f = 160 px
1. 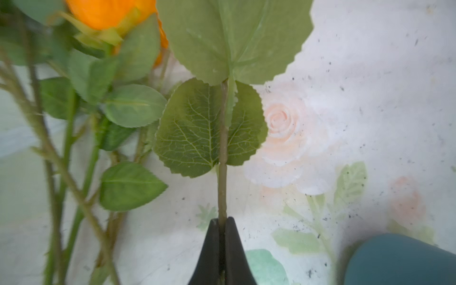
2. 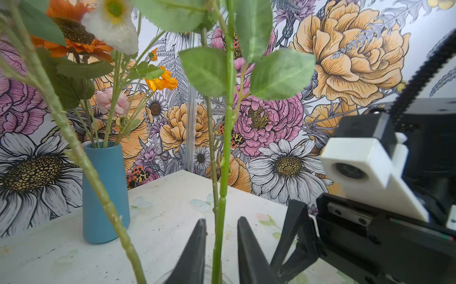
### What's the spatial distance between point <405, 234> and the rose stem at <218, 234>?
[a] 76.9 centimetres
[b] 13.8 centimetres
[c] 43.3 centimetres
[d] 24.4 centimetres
[b]

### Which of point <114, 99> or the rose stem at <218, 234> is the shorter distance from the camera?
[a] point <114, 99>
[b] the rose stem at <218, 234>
[b]

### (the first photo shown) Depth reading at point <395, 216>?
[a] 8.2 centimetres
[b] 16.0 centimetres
[b]

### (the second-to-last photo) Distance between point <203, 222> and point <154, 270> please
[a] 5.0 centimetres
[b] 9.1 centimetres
[a]

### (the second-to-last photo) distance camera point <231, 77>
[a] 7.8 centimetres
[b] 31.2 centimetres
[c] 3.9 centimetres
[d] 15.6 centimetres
[a]

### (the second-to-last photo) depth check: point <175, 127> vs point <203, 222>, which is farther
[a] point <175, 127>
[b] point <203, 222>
[b]

